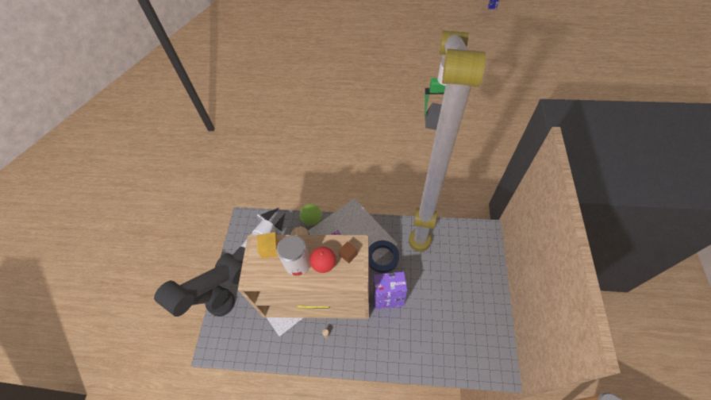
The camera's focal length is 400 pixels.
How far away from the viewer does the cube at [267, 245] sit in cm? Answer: ~107.6 cm
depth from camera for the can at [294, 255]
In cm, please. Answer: ~99.4 cm
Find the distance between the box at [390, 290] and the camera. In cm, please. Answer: ~117.3 cm
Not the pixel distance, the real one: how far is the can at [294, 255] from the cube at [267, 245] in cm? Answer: ~11.8 cm
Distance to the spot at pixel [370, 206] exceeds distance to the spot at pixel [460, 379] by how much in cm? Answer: ~141.5 cm
